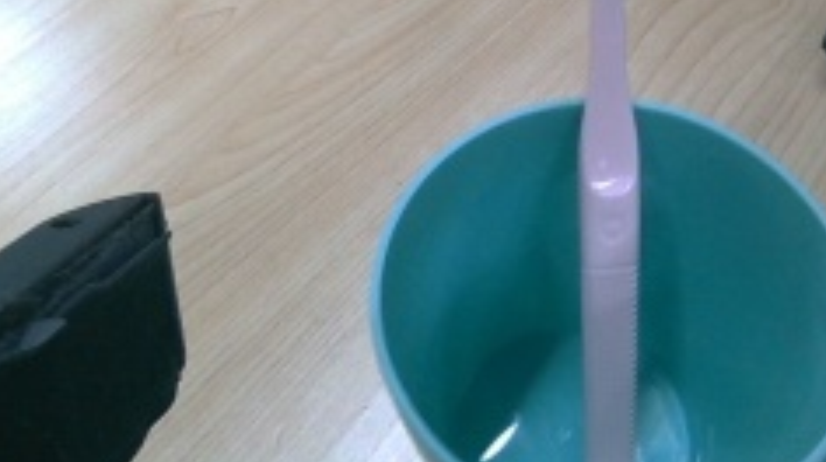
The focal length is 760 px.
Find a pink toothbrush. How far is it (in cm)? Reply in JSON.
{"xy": [610, 215], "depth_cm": 15.4}
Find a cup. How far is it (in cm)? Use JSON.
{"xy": [747, 309], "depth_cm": 17.4}
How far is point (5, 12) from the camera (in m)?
0.305
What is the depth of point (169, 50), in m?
0.296
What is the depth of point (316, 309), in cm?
24.0
